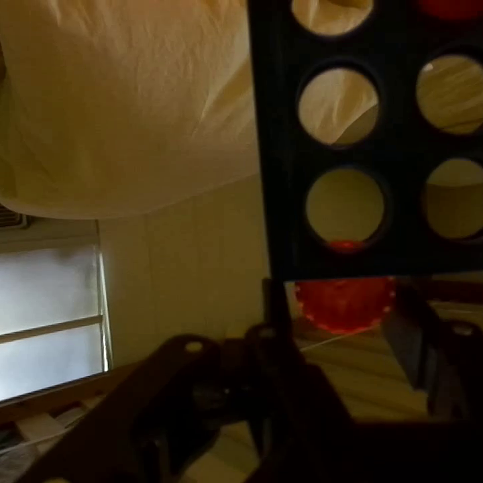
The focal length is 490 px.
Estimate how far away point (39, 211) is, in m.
0.58
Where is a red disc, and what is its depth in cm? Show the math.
Pixel: (345, 303)
Opposite edges: (300, 308), (392, 303)
Span in pixels = √((392 - 300)² + (308 - 303)²) = 92 px
Physical span ≈ 3.0 cm
Depth = focal length · physical span / span in pixels = 490 · 3.0 / 92 = 16.0 cm
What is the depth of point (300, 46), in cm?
15.1
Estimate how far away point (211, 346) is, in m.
0.12
